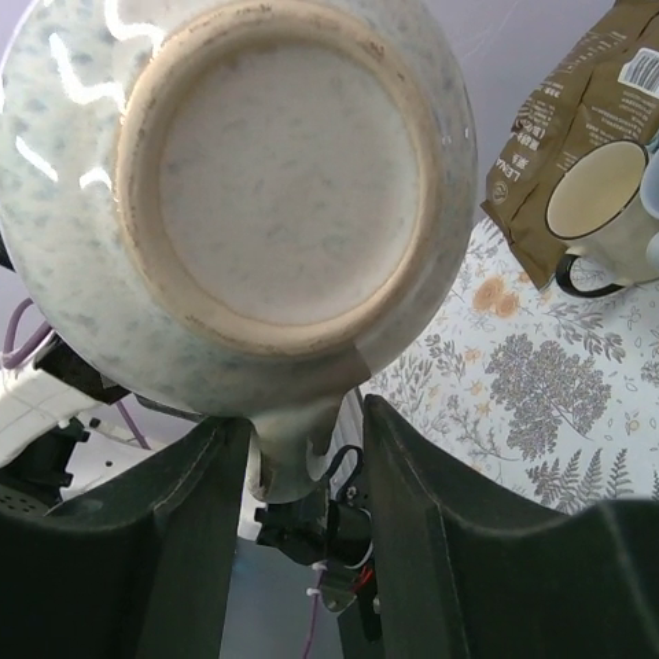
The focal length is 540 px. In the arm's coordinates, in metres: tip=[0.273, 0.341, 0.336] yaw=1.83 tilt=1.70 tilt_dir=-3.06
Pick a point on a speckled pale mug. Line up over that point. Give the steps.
Speckled pale mug: pixel (234, 184)
Going straight down, the gripper lands: right of the image
Error right in the image ≈ 0.055 m (measured in the arm's xy plane; from this camera angle, the point appears left of the landing spot)
Error up in the image ≈ -0.026 m
Image right, in the arm's axes = (cos(yaw), sin(yaw)) = (cos(1.83), sin(1.83)) = (-0.256, 0.967)
Image up, in the arm's axes = (-sin(yaw), cos(yaw)) = (-0.967, -0.256)
Move = error right · image right + error up · image up = 0.055 · (-0.256, 0.967) + (-0.026) · (-0.967, -0.256) = (0.011, 0.060) m
Goal = tip + move = (0.273, 0.341) + (0.011, 0.060) = (0.284, 0.401) m
Length of the move = √(0.011² + 0.060²) = 0.061 m
Lined up to begin with (within 0.02 m)? 0.061 ≥ 0.02, so no
